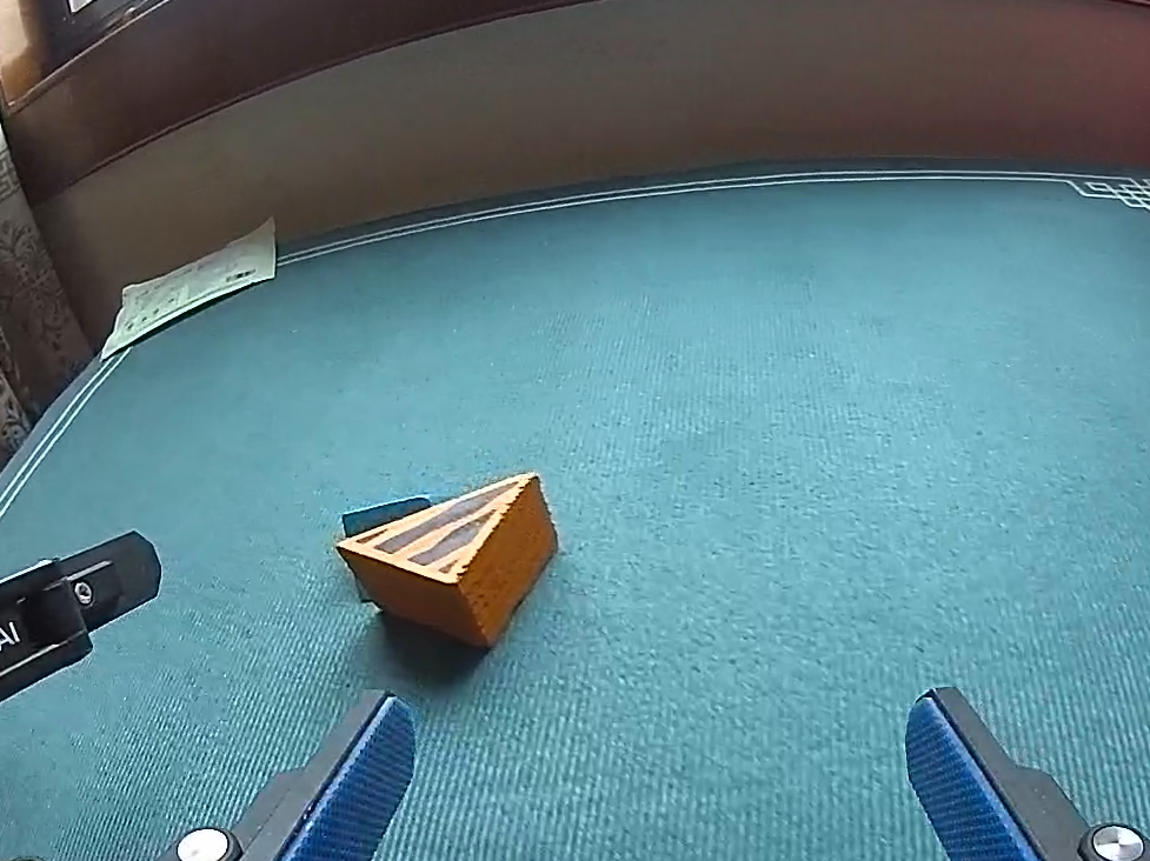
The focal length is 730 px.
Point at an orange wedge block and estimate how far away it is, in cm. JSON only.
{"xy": [450, 568], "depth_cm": 17.1}
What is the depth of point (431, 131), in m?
0.453
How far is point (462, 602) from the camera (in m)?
0.175
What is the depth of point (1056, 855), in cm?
6.8
